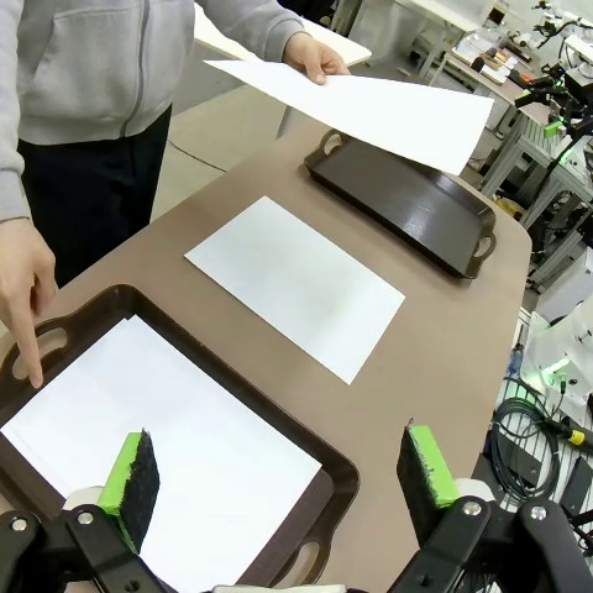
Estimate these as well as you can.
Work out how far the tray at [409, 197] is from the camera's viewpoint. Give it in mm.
Close to 880 mm.
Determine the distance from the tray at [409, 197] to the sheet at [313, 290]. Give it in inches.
Close to 14.7 in.
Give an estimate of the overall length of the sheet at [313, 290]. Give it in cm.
29.2 cm or so.
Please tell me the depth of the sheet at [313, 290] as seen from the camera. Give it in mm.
Estimated at 663 mm.
